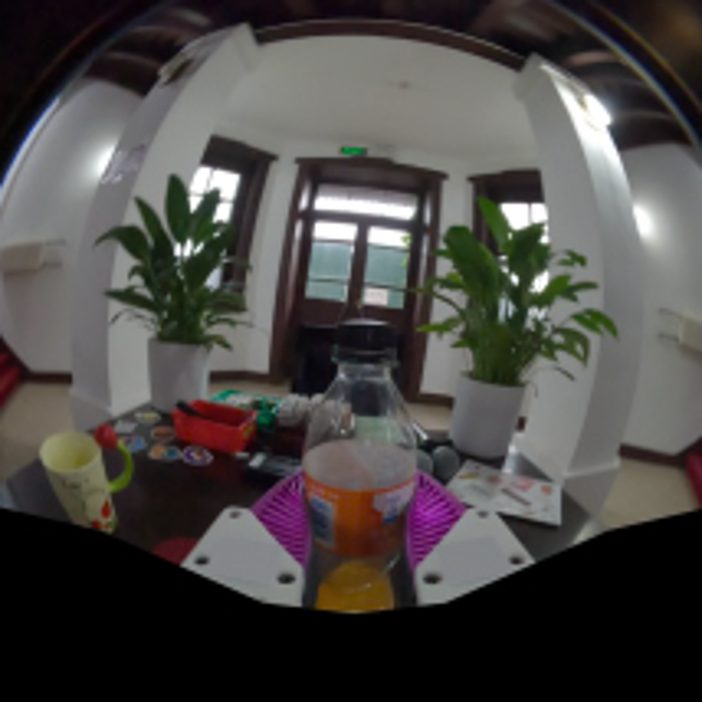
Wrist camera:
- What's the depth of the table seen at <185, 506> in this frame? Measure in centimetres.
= 26.3
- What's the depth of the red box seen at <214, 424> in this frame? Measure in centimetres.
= 41.3
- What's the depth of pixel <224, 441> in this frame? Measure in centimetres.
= 41.8
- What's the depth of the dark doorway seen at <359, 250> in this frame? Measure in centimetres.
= 354.7
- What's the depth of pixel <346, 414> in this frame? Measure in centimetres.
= 10.5
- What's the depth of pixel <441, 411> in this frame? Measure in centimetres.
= 323.3
